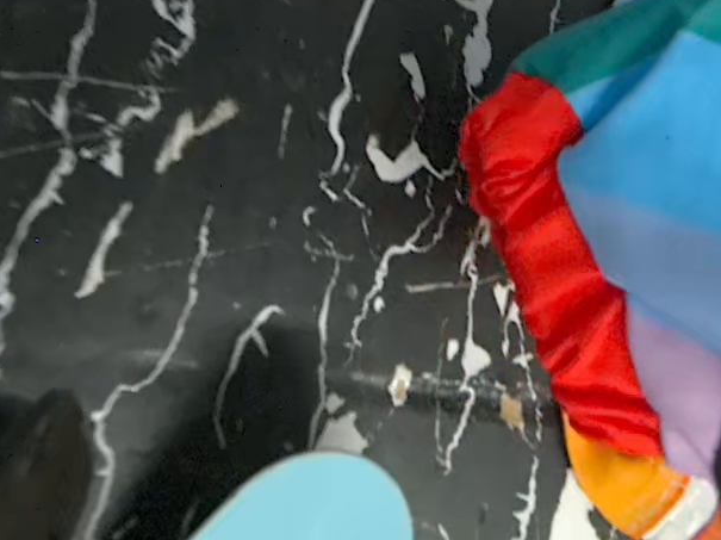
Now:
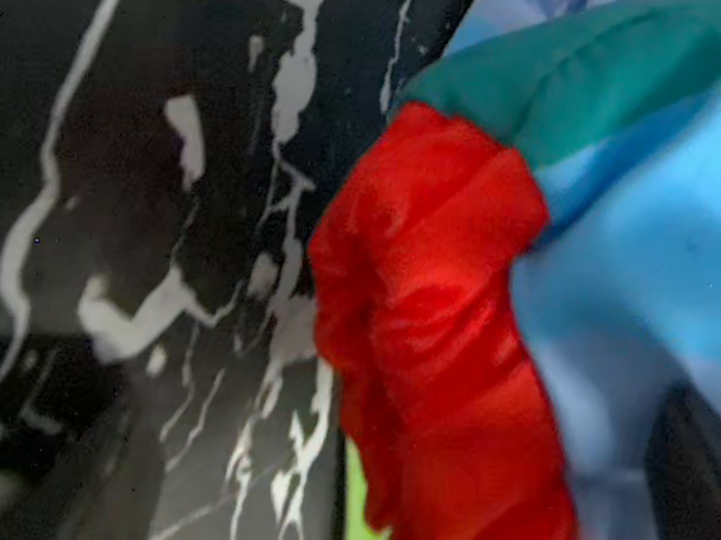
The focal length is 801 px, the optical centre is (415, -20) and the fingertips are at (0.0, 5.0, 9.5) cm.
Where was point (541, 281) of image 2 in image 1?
[574, 159]
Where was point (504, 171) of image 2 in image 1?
[550, 99]
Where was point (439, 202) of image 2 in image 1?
[509, 116]
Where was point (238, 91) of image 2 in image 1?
[440, 54]
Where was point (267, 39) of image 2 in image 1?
[455, 28]
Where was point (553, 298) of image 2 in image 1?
[580, 169]
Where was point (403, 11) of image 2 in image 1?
[554, 12]
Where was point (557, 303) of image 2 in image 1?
[582, 172]
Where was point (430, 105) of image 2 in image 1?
[516, 68]
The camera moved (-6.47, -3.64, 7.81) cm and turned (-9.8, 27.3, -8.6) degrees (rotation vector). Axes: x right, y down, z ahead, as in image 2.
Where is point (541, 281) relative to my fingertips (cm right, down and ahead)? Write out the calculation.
Same point in image 1: (574, 159)
Lens distortion: small
Without the rotation = (574, 159) rotated by (9.8, -27.3, 8.6) degrees = (167, 12)
Shift in x = 167 - 541 = -374 px
Pixels from centre = 167 - 415 = -248 px
Depth = (focal length * move right - pixels from centre * move ahead) / shift = (801 * (-6.47) - (-248) * 7.81) / (-374) = (-5182.47 - (-1936.88)) / (-374) = -3245.59 / (-374) = 8.7 cm
Right of the camera ~ 1.4 cm
Down from the camera ~ 3.0 cm
From the fingertips = (right, down, depth) - fingertips = (1.4, 3.0, 8.7) - (0.0, 5.0, 9.5) = (1.4, -2.0, -0.8) cm
Between the fingers? no
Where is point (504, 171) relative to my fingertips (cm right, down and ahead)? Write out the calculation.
Same point in image 1: (550, 99)
Lens distortion: small
Without the rotation = (550, 99) rotated by (9.8, -27.3, 8.6) degrees = (150, -50)
Shift in x = 150 - 504 = -354 px
Pixels from centre = 150 - 415 = -265 px
Depth = (focal length * move right - pixels from centre * move ahead) / shift = (801 * (-6.47) - (-265) * 7.81) / (-354) = (-5182.47 - (-2069.65)) / (-354) = -3112.82 / (-354) = 8.8 cm
Right of the camera = (x - centre x) * depth / focal length = (504 - 415) * 8.8 / 801 = 1.0 cm
Down from the camera = (y - centre y) * depth / focal length = (171 - (-20)) * 8.8 / 801 = 2.1 cm
From the fingertips = (right, down, depth) - fingertips = (1.0, 2.1, 8.8) - (0.0, 5.0, 9.5) = (1.0, -2.9, -0.7) cm
Between the fingers? no
